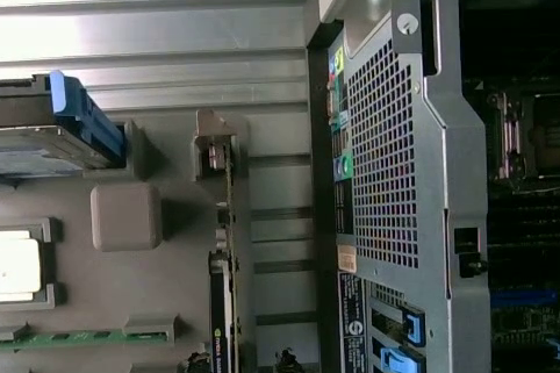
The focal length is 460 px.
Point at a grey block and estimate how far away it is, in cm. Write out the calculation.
Pixel: (126, 209)
Opposite edges: (92, 218), (161, 215)
Size in the image = sqrt((161 - 92)^2 + (218 - 215)^2) = 69 px
Physical size ≈ 3.0 cm
Distance from the camera = focal length * physical size / size in the image = 460 * 3.0 / 69 = 20.0 cm
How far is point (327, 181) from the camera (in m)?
0.33
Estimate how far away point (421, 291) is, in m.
0.20
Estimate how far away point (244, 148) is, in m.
0.34
